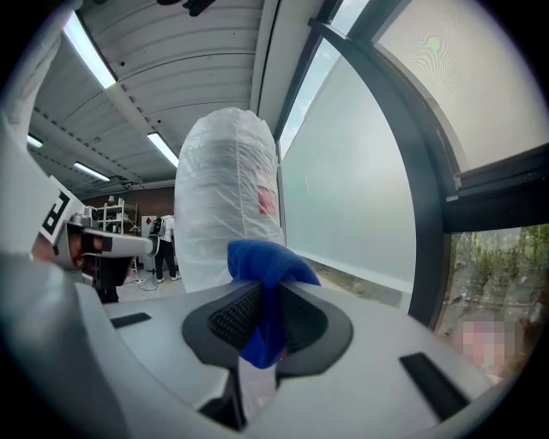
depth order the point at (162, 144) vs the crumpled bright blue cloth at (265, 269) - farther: point at (162, 144)
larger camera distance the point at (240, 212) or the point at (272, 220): point at (272, 220)
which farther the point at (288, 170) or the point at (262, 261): point at (288, 170)
